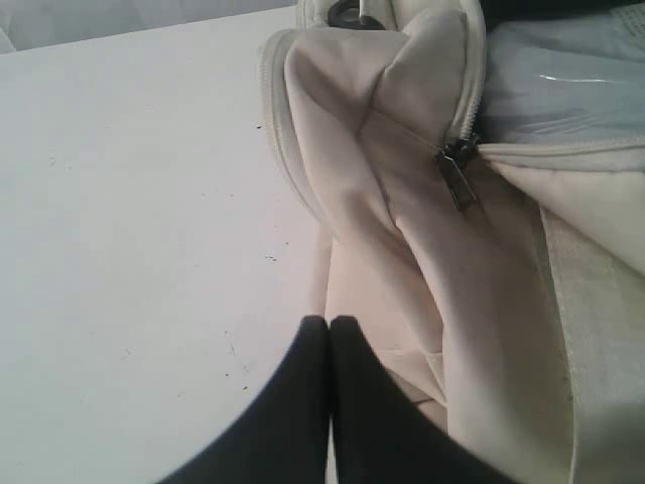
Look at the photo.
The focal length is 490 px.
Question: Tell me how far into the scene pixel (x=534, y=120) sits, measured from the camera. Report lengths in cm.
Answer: 27.1

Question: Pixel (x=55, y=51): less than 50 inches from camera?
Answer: Yes.

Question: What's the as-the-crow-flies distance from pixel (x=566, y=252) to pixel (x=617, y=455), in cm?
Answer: 5.9

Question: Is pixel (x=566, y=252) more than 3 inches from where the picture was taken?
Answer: Yes.

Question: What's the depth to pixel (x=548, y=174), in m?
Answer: 0.157

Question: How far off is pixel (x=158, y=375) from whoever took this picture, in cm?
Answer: 26.4

